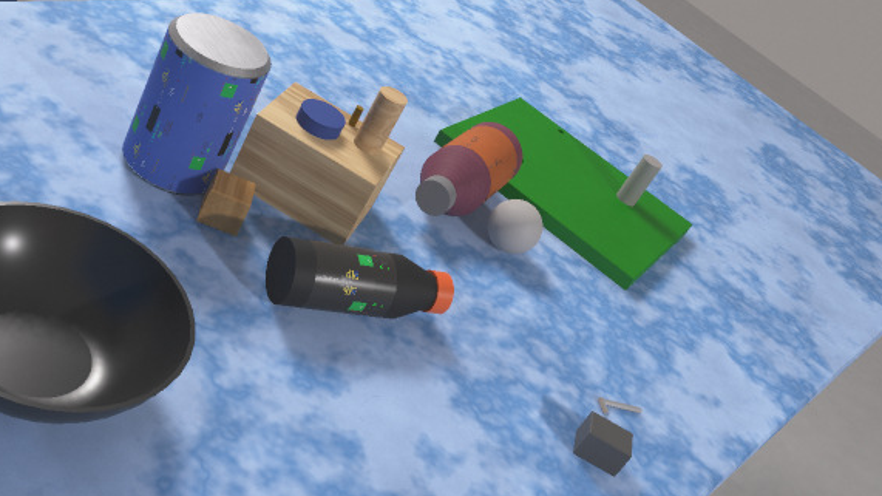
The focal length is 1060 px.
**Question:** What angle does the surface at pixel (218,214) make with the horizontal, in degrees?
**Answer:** 90 deg

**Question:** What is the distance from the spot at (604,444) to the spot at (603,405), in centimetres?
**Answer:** 6.7 cm

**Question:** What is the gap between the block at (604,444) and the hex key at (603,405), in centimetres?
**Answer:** 3.4 cm

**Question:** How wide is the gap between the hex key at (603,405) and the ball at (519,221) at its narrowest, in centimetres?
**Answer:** 14.5 cm

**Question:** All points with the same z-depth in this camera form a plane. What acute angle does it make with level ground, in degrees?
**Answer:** 60 deg

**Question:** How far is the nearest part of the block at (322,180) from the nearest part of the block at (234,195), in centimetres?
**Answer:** 3.0 cm

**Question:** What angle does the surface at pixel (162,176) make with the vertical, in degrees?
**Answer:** 1 deg

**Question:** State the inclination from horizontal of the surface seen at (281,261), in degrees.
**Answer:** 90 deg

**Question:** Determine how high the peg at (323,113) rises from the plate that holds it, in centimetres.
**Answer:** 1.1 cm

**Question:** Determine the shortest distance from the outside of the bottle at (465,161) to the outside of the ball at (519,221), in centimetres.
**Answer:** 1.0 cm

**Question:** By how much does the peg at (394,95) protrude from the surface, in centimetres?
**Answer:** 4.7 cm

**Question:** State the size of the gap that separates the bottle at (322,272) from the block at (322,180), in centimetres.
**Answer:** 3.9 cm

